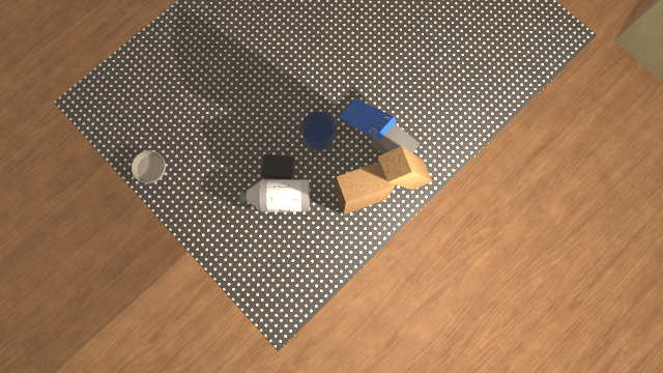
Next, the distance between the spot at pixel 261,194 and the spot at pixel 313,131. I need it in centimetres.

20.0 centimeters.

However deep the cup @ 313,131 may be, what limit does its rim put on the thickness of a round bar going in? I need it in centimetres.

6.9 centimeters.

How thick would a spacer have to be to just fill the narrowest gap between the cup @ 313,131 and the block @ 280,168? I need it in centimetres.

4.2 centimeters.

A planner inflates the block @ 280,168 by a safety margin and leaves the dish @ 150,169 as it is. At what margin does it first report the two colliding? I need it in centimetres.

21.2 centimeters.

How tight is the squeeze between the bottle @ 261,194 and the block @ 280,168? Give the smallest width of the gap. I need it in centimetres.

0.8 centimeters.

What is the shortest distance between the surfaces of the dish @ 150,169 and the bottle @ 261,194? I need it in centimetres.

17.7 centimeters.

